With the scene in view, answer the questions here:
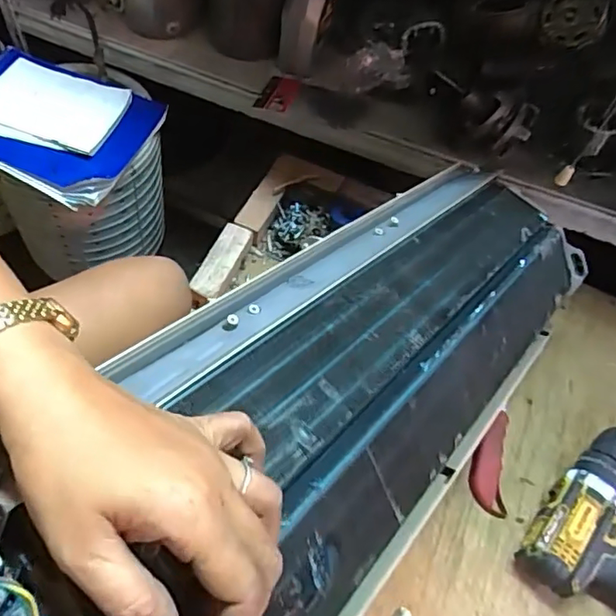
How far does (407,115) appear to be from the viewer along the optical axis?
0.806m

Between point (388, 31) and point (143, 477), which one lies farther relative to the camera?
point (388, 31)

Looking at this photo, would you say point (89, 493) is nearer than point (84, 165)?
Yes

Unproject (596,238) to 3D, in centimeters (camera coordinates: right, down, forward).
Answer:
(38.1, -9.9, 80.5)

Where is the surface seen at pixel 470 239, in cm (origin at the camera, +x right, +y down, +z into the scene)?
(15.7, -7.1, 57.5)

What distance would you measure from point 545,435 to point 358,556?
1.396 feet

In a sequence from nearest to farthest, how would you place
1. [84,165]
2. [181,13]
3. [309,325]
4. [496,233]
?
[309,325]
[496,233]
[84,165]
[181,13]

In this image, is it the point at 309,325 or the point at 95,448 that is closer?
the point at 95,448

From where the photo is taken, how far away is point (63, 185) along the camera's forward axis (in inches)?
28.95

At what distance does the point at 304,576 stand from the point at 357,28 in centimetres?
83.2

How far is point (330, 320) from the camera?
0.415 metres

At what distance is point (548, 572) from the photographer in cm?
59.7

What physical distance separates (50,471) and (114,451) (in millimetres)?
25

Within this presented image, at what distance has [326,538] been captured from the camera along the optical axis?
332 millimetres

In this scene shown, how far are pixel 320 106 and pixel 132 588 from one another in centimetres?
76.5

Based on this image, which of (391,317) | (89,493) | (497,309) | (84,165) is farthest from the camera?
(84,165)

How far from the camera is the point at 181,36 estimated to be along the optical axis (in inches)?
33.58

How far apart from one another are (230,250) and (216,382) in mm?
435

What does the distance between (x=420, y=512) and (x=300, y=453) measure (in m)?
0.187

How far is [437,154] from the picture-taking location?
786mm

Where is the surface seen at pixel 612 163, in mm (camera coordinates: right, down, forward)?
(391, -194, 774)

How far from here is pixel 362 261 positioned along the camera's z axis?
0.483m

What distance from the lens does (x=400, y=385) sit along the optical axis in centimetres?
40.6
